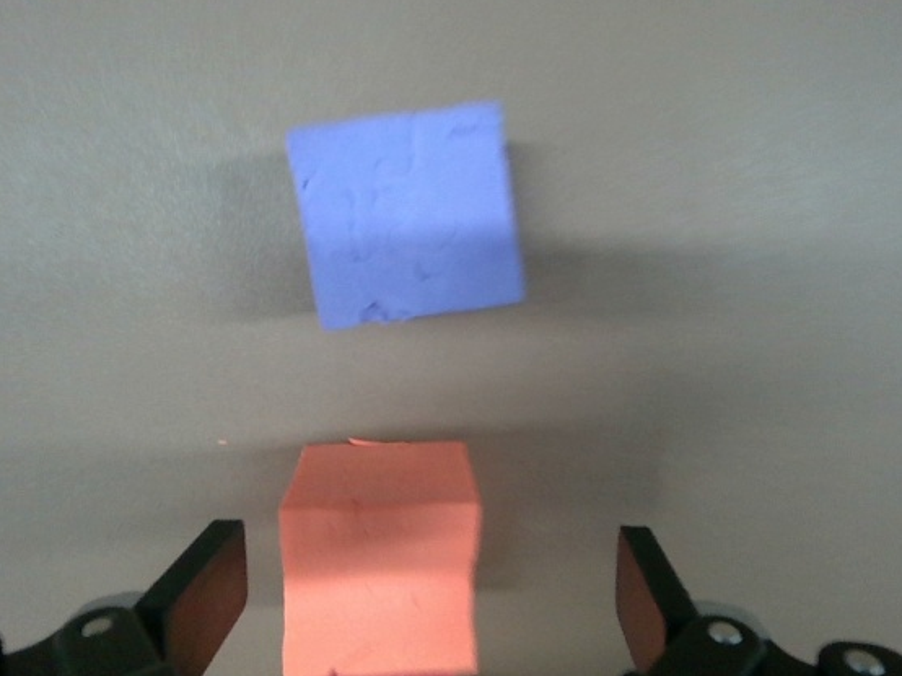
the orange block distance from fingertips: 0.04 meters
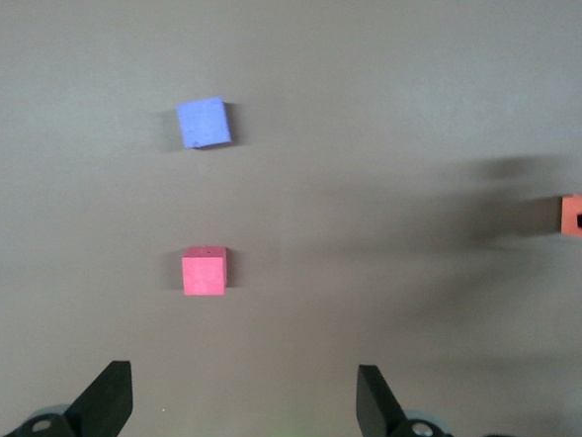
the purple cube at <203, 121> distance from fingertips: 0.43 meters
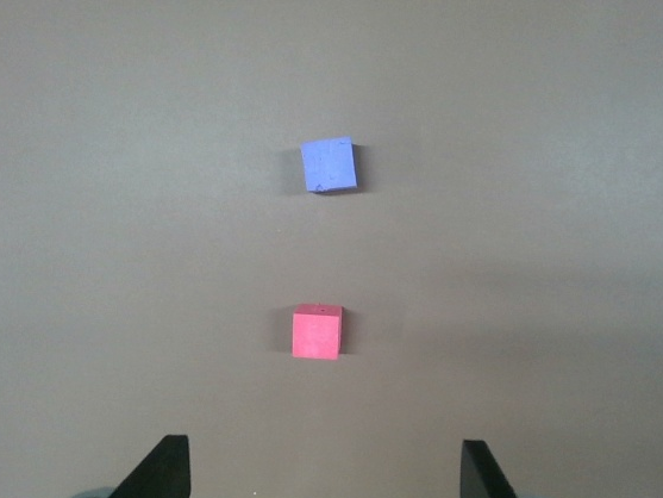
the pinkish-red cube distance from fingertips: 0.44 meters
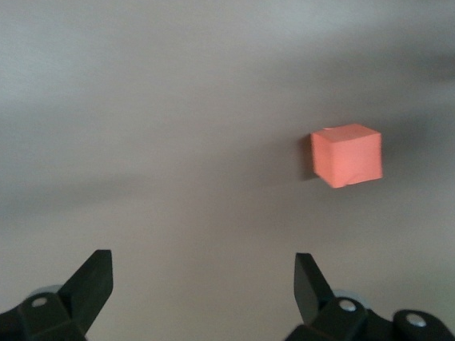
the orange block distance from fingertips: 0.26 meters
